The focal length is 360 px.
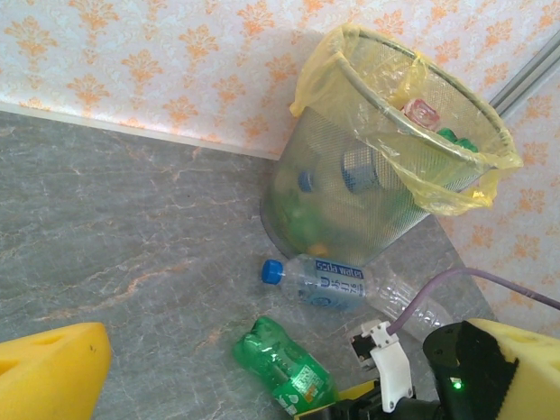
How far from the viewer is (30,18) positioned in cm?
45.7

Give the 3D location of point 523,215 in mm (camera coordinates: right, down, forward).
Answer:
(492, 12, 715)

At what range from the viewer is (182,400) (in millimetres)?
363

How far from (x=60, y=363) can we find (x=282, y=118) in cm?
64.1

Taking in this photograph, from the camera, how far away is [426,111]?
520mm

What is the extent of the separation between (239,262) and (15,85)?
1.388 feet

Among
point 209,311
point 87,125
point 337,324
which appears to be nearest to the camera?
point 209,311

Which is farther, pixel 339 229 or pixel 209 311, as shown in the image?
pixel 339 229

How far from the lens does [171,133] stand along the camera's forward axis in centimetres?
62.8

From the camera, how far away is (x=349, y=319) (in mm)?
523

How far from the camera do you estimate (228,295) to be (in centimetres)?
46.4

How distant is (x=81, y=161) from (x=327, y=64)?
0.365 m

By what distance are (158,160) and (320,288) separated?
322 millimetres

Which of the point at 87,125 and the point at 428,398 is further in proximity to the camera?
the point at 87,125

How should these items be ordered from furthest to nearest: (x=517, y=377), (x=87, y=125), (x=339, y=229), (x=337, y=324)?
(x=87, y=125) → (x=337, y=324) → (x=339, y=229) → (x=517, y=377)

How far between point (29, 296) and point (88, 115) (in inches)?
12.91

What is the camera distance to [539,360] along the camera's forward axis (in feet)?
0.222

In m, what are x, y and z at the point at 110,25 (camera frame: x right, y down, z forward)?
(-0.236, -0.257, 0.486)

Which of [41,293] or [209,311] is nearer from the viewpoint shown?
[41,293]

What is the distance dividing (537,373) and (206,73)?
59.2 centimetres

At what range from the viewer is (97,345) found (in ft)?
0.297

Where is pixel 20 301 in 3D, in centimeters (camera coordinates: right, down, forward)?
(-26.6, 9.4, 35.7)

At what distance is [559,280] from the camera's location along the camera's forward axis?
64.8cm
